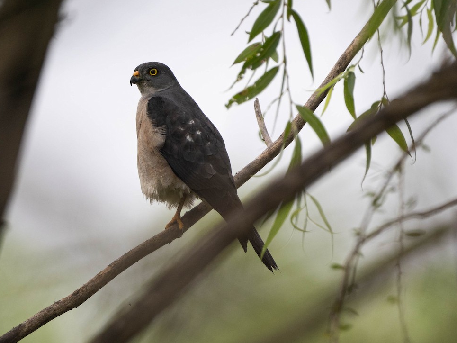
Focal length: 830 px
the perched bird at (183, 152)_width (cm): 10.8
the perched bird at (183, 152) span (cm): 29.0
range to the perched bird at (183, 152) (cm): 97.4
